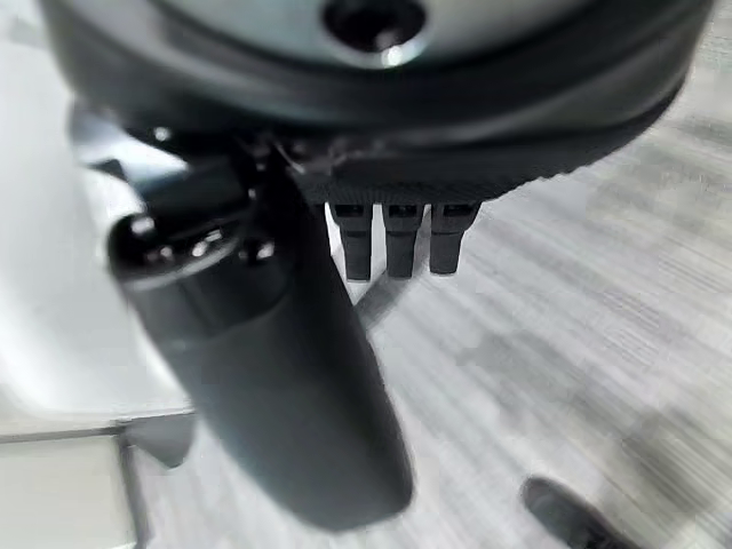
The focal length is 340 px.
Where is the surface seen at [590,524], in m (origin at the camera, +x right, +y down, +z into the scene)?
(0.322, 0.340, 0.490)

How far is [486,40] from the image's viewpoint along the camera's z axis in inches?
2.03

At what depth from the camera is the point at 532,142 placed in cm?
6.5

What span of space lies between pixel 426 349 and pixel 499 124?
644 millimetres

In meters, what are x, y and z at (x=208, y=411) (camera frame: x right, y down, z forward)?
(-0.033, 0.026, 0.072)

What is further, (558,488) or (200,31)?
(558,488)

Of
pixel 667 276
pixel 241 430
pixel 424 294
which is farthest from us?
pixel 424 294

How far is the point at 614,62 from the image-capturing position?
0.184ft

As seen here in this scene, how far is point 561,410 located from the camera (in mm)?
538

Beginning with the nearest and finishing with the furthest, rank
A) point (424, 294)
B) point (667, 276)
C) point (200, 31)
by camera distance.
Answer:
1. point (200, 31)
2. point (667, 276)
3. point (424, 294)

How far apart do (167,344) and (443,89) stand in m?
0.07

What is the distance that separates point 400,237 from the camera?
170mm

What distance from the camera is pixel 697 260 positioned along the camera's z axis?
1.623 feet

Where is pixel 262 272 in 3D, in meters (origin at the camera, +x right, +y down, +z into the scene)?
(-0.019, -0.003, 0.063)

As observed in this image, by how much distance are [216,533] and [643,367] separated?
1.07 m

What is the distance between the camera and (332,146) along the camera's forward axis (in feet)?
0.21

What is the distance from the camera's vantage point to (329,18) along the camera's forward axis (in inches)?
1.90

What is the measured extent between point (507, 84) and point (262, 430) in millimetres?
80

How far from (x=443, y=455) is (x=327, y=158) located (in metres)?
0.66

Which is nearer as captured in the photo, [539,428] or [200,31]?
[200,31]

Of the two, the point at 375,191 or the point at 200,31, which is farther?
the point at 375,191

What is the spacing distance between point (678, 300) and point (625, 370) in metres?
0.12

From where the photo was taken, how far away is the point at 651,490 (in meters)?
0.47
